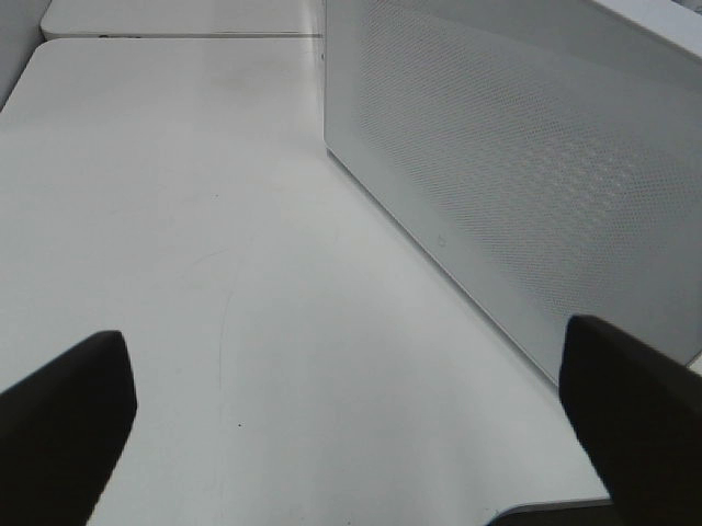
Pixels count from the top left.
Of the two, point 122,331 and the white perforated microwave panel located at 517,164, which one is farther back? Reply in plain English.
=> When point 122,331 and the white perforated microwave panel located at 517,164 are compared by camera distance, the farther is point 122,331.
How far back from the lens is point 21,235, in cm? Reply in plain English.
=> Relative to the camera, point 21,235 sits at a depth of 46.5 cm.
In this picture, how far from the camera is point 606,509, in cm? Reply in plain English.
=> In camera coordinates, point 606,509 has a depth of 33.9 cm.
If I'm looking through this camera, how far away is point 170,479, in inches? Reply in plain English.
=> Point 170,479 lies at roughly 13.4 in from the camera.
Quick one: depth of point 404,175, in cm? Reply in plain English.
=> Point 404,175 lies at roughly 44.2 cm from the camera.
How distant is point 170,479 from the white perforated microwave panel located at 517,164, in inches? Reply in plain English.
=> In the real scene, the white perforated microwave panel located at 517,164 and point 170,479 are separated by 11.4 in, point to point.
